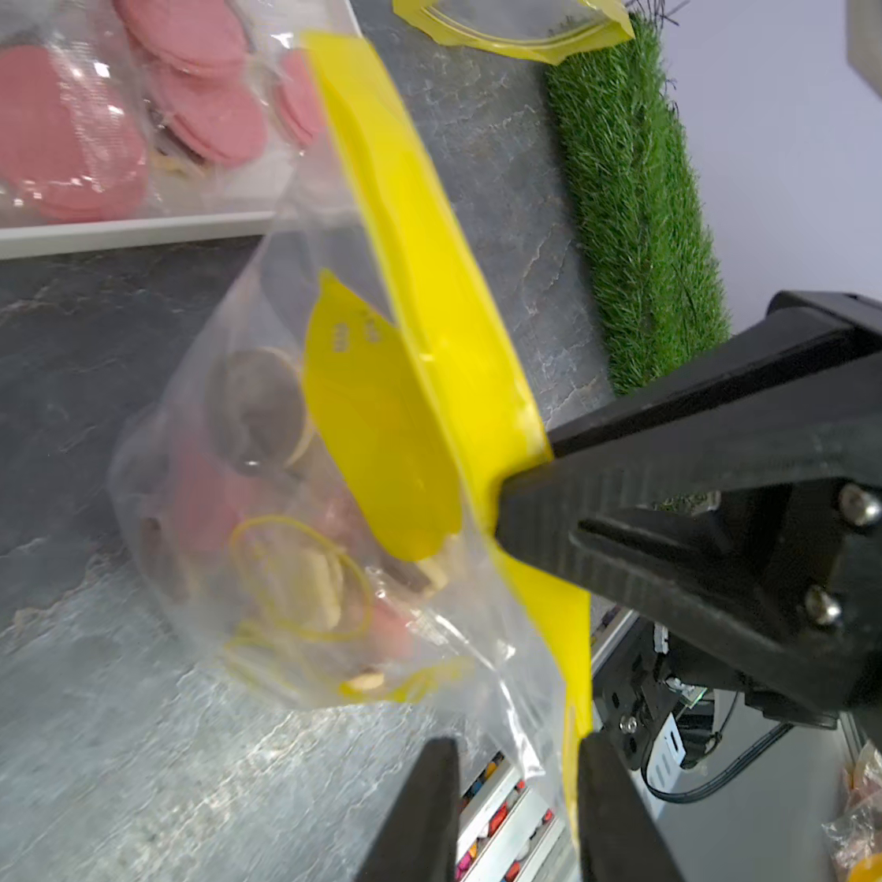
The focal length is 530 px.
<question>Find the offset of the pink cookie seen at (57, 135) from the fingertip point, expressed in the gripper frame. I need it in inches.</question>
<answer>5.6 in to the left, then 3.9 in up, then 5.1 in forward.</answer>
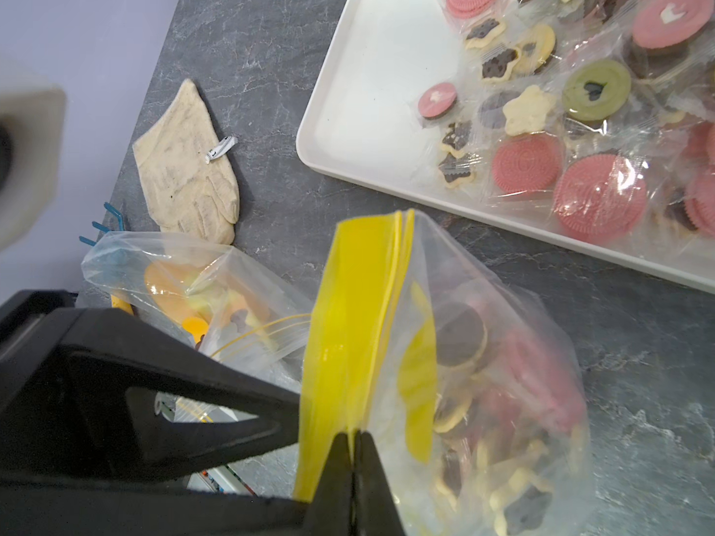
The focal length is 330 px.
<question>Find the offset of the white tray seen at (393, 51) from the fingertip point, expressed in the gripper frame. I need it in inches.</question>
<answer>1.5 in to the right, then 4.6 in up, then 11.4 in forward.</answer>
